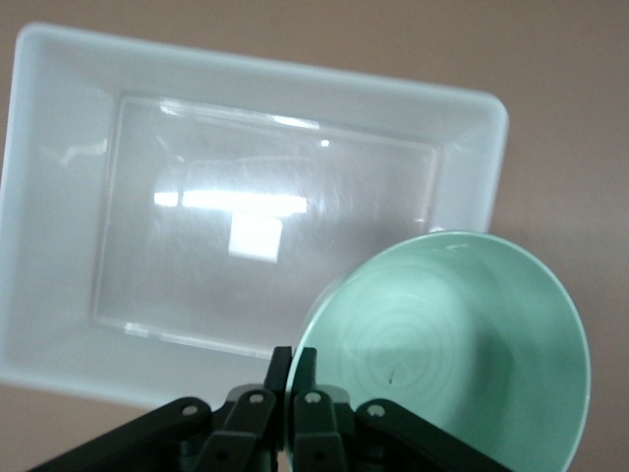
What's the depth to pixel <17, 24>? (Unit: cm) I'd say 34.1 cm.
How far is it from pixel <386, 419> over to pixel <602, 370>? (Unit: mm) Around 350 mm, point to point.
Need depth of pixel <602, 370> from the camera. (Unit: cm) Somewhere near 34.7 cm.
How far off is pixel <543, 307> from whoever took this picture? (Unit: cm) 15.3 cm, roughly.
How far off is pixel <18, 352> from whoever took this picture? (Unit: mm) Approximately 279 mm.
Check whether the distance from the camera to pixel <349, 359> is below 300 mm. yes
